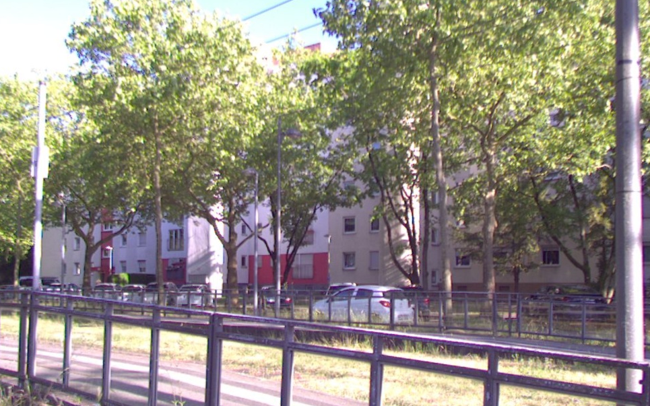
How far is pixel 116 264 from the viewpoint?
6966cm

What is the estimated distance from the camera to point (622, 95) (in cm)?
301

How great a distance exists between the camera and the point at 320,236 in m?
54.5

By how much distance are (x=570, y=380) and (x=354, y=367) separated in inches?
124

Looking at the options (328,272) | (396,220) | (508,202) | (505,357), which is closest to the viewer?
(505,357)

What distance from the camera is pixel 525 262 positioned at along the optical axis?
44.3m

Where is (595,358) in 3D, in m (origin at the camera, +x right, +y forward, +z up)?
(4.54, 11.16, -2.55)

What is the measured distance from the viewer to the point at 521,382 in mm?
8951

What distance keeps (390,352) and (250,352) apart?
2.98m

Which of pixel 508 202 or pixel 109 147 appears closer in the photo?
pixel 109 147

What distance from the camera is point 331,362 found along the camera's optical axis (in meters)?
11.4

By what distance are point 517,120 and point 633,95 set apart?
89.4ft

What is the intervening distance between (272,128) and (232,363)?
22.0 metres

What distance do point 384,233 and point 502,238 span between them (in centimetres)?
940

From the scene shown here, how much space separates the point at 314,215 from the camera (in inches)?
1771

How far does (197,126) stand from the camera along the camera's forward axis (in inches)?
1217

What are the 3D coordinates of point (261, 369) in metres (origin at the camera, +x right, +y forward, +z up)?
(-1.05, 10.85, -2.67)

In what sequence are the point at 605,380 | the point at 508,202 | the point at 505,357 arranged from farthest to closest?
1. the point at 508,202
2. the point at 505,357
3. the point at 605,380

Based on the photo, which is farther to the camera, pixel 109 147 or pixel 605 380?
pixel 109 147

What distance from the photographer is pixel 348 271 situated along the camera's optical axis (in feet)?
172

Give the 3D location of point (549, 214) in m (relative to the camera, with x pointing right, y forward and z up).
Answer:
(11.50, 34.57, -0.62)

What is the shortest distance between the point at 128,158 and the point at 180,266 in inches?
1185

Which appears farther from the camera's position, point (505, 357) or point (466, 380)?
point (505, 357)
